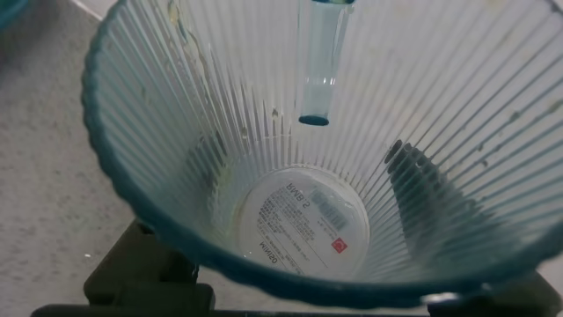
(1) Could you tell me how far apart pixel (46, 84) and pixel (35, 158) really are?
Solution: 7.4 centimeters
(2) In this picture, how far from the camera is pixel (58, 187)?
Solution: 25.1 centimeters
(3) Give me the range from the camera to pixel (37, 239).
Solution: 23.2 centimeters
